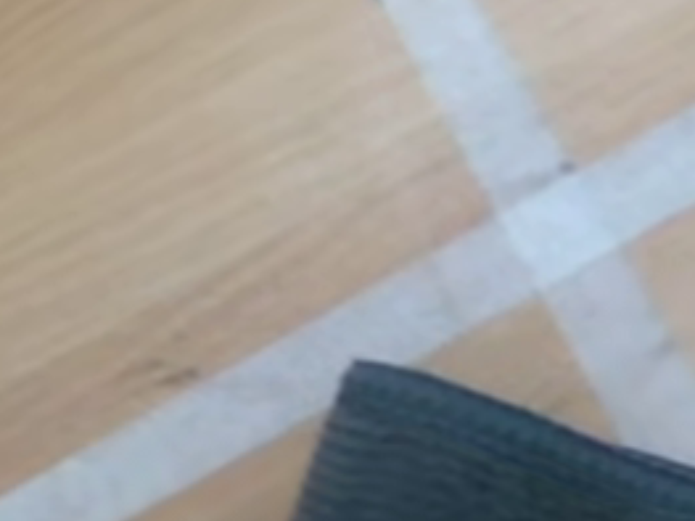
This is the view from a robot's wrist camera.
Find the tape cross and give the pixel. -> (x=503, y=223)
What's the distance to point (x=580, y=289) from the camera position in millimeters? Roughly is fine. -> 134 mm
